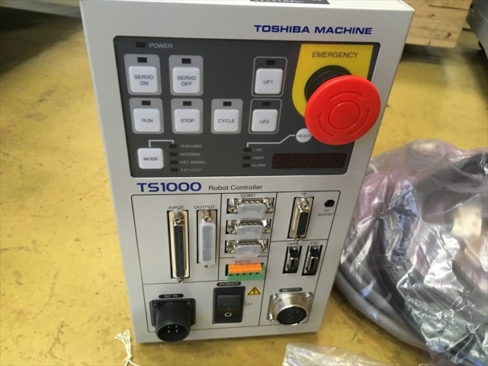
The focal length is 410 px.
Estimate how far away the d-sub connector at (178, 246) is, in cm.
29.7
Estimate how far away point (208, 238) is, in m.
0.30
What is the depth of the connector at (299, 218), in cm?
30.1
